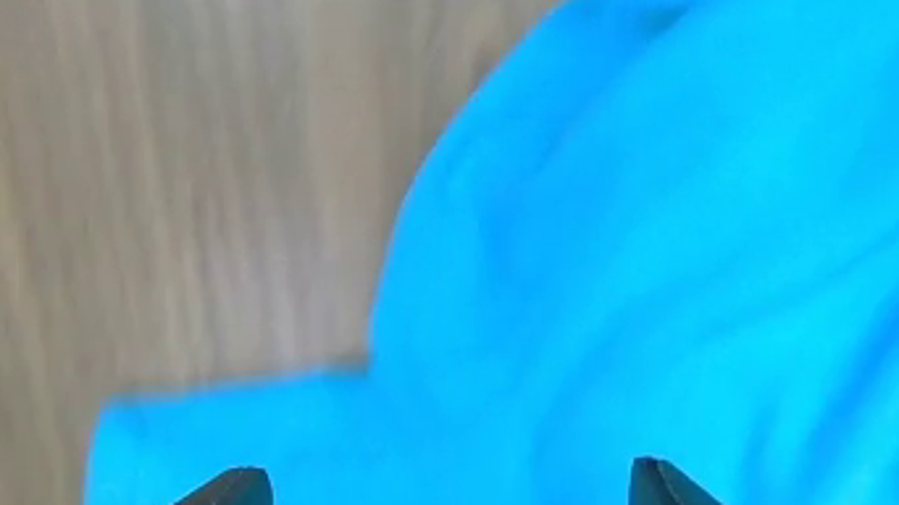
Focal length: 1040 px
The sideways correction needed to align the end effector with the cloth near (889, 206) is 10.0 cm right.
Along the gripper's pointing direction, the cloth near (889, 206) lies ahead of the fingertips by 9.9 cm.
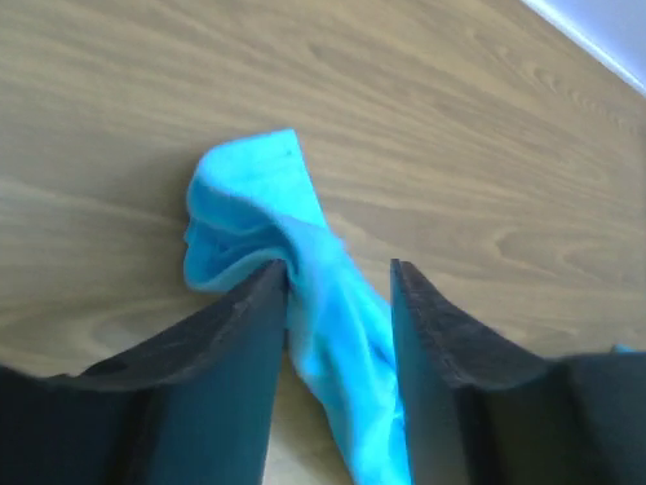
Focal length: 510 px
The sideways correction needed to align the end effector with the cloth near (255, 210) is 4.0 cm left.
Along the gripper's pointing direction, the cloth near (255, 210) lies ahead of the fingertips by 6.4 cm.
